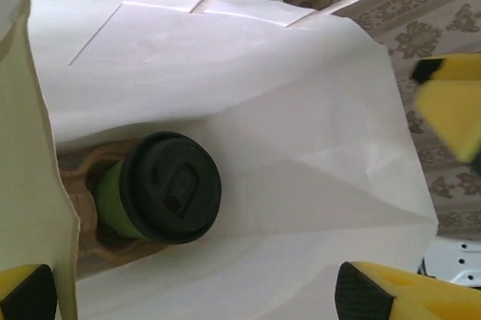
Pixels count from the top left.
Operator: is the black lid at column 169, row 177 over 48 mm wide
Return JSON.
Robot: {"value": true}
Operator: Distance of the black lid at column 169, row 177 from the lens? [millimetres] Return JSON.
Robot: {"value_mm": 271}
